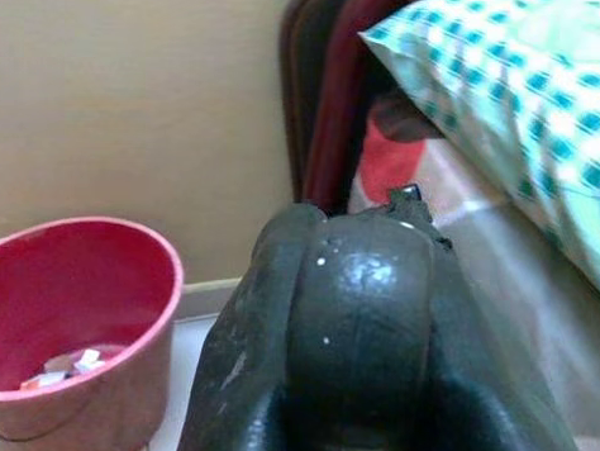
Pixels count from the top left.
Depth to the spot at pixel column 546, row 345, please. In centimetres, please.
35.3 cm
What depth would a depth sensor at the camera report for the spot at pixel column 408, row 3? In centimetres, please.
51.4 cm
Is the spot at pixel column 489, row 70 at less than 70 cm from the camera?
Yes
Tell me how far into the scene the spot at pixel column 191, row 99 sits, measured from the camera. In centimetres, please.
66.0 cm
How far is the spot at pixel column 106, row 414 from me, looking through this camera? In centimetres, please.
65.1 cm
